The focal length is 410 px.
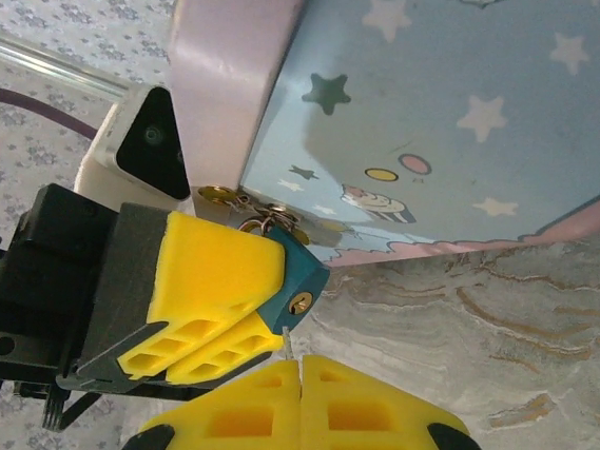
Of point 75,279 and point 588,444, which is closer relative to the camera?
point 588,444

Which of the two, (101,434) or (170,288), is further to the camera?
(101,434)

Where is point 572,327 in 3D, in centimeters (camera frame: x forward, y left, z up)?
(12.9, -8.5, -3.2)

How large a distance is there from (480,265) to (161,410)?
0.438 meters

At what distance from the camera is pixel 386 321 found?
0.199 metres

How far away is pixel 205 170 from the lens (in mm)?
118

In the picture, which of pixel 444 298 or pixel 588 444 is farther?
pixel 444 298

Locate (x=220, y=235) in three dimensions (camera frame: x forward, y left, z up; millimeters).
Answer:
(121, 23, -3)

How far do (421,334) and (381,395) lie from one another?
11.4 centimetres

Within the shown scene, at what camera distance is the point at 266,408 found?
71 millimetres

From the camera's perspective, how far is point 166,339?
0.128m

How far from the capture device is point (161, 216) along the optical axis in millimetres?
128

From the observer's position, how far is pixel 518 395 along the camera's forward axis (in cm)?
13.7

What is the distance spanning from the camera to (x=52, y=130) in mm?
756

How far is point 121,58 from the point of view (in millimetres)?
769

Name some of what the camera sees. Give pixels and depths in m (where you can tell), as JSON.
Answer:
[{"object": "light blue cartoon tin", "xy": [431, 110]}, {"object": "small teal padlock", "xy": [300, 273], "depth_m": 0.118}, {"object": "thin key", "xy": [286, 343]}]

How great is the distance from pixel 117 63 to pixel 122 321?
0.802 m

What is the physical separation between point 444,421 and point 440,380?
0.110 m
